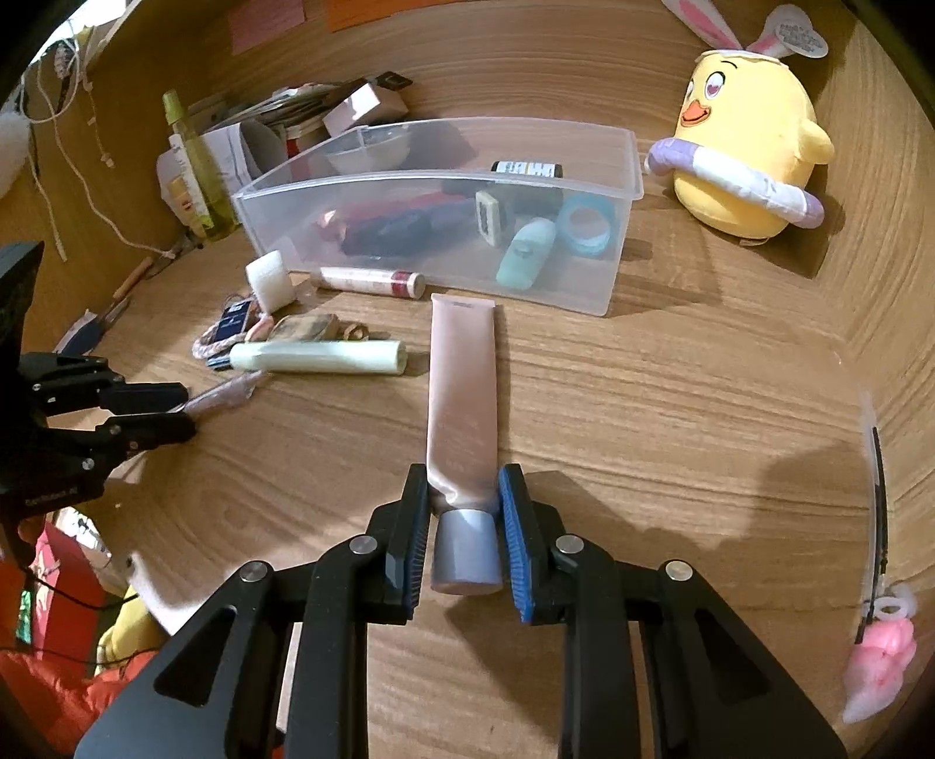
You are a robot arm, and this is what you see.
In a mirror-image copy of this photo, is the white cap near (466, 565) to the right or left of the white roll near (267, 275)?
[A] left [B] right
A
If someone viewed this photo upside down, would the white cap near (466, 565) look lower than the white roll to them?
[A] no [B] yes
A
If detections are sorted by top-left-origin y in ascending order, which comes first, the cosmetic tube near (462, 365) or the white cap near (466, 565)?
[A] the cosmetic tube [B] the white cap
A
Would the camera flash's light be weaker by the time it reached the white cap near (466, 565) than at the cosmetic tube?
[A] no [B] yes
A
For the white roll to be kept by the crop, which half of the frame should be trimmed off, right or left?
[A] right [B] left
A
